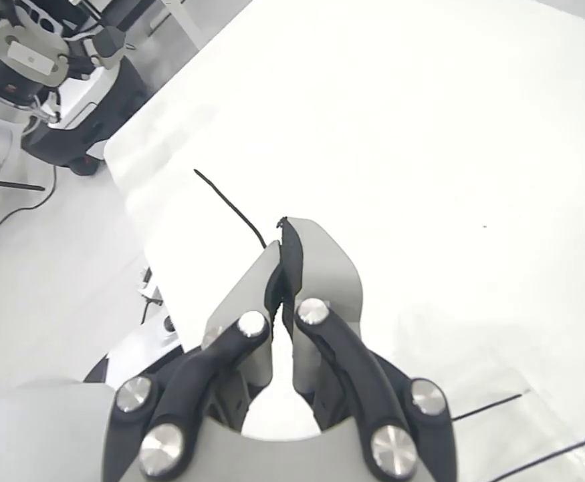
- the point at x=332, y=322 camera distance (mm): 84
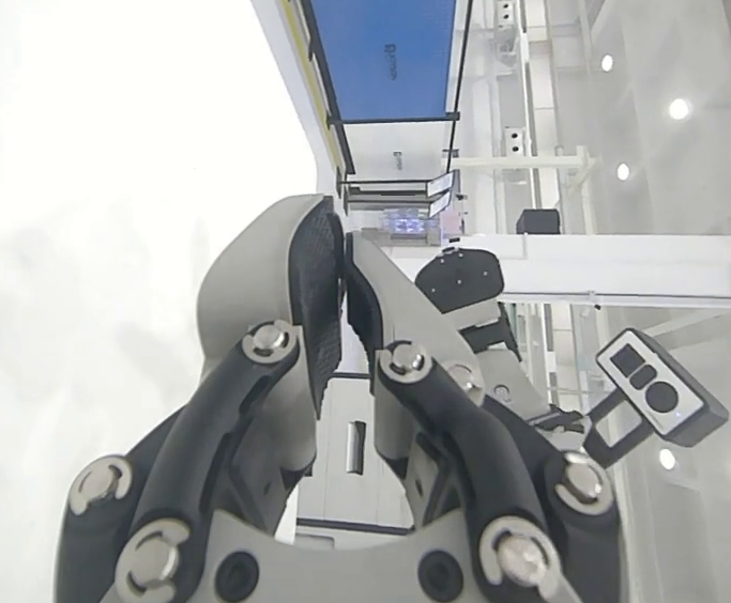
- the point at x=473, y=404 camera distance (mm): 86
